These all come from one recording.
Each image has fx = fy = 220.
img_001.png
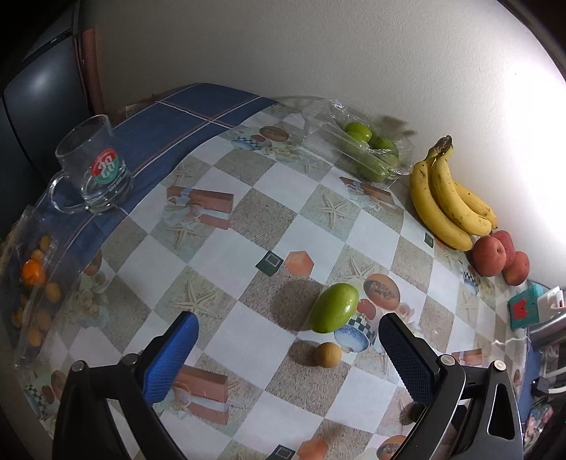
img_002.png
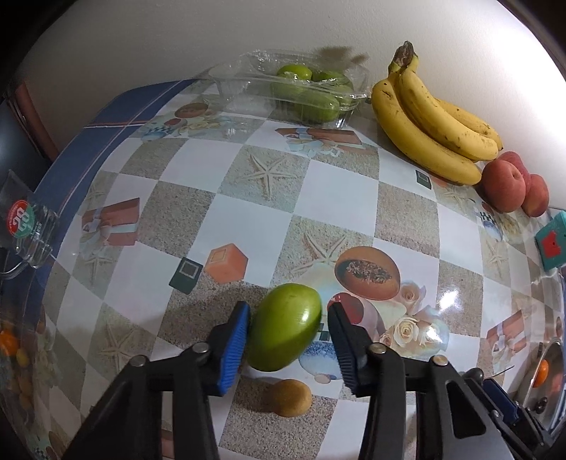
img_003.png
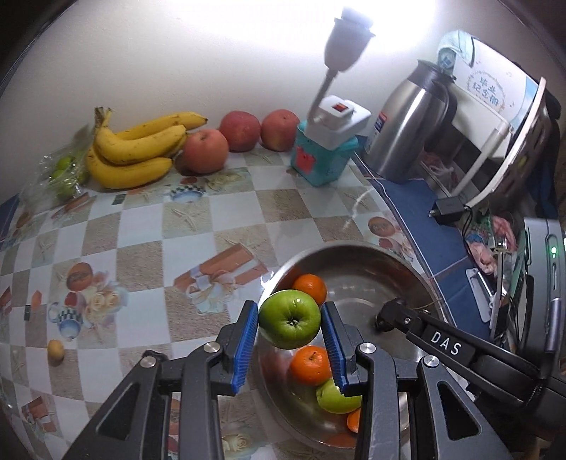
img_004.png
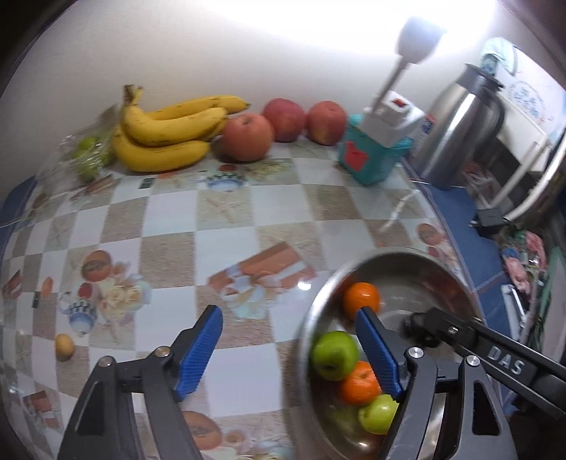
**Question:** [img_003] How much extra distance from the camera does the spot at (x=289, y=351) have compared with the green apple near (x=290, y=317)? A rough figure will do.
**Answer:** 9 cm

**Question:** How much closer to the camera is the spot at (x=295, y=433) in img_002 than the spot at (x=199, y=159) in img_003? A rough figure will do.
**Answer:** 17 cm

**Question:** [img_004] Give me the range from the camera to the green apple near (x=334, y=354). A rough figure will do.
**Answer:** 13 cm

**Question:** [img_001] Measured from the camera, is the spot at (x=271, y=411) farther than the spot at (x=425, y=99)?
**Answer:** no

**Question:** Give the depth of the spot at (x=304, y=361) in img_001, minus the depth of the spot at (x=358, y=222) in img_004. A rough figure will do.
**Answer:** -7 cm

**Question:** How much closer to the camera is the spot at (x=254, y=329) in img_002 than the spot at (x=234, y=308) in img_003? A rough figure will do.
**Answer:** 11 cm

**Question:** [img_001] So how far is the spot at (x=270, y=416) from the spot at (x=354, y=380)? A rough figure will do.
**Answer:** 9 cm

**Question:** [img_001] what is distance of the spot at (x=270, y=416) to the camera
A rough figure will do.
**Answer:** 16 cm

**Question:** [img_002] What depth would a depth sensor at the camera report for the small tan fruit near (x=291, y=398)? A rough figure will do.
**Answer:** 10 cm

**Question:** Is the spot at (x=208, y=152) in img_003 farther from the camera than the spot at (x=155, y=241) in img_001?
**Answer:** yes

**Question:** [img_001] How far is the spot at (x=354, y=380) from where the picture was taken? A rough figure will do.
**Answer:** 18 cm

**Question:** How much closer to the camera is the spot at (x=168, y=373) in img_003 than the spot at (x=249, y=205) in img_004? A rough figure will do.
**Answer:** 18 cm

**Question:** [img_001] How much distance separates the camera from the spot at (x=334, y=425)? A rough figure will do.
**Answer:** 16 cm

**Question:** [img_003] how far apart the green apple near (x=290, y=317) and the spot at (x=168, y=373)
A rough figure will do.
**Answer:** 6 cm

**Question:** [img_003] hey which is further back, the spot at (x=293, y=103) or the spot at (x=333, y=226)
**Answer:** the spot at (x=293, y=103)

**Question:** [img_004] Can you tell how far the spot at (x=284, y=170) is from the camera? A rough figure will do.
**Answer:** 29 cm

